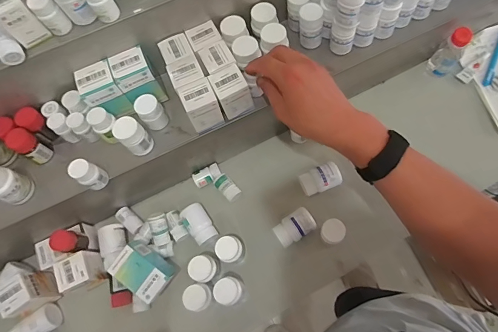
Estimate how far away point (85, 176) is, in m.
0.44
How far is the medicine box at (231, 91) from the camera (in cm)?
47.9
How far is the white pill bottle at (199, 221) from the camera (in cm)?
56.7
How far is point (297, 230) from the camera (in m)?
0.54
